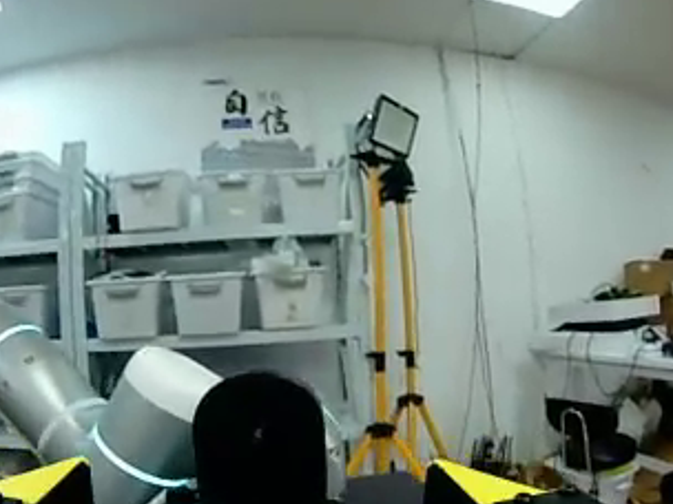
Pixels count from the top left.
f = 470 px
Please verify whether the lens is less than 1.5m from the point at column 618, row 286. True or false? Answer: False.
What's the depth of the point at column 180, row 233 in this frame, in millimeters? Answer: Maybe 1743mm.
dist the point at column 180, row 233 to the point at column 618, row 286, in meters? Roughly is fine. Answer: Around 2.75m, point to point.
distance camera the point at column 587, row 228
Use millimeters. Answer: It's 2746mm away.
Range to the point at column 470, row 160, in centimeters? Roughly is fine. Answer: It's about 261cm away.
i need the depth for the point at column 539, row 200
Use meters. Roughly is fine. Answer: 2.68m or so.
